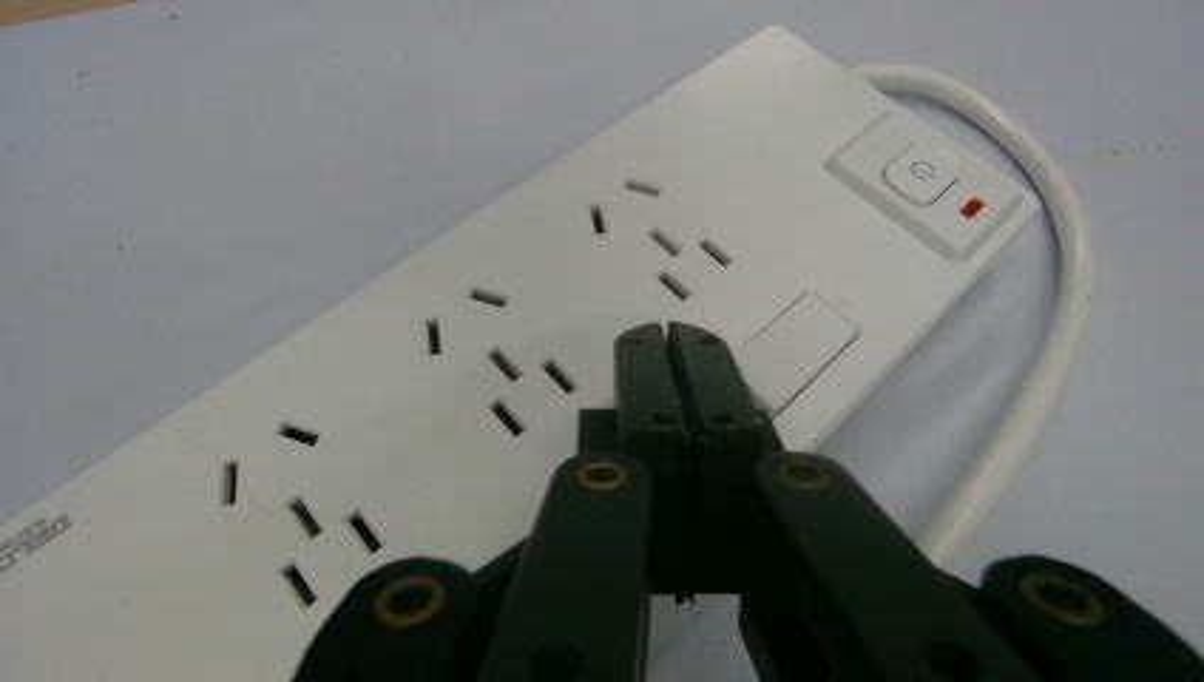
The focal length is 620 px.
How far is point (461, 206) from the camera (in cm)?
17.0
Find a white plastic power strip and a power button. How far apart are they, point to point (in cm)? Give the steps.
White plastic power strip: at (770, 214), depth ~ 13.9 cm
Power button: at (921, 174), depth ~ 14.2 cm
Offset in the image plane ~ 3.7 cm
Depth offset = 14.2 - 13.9 = 0.3 cm
Straight-line distance = sqrt(offset in the image plane**2 + depth offset**2) = sqrt(3.7**2 + 0.3**2) = 3.7 cm
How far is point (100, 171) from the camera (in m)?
0.173
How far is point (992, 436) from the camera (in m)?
0.142
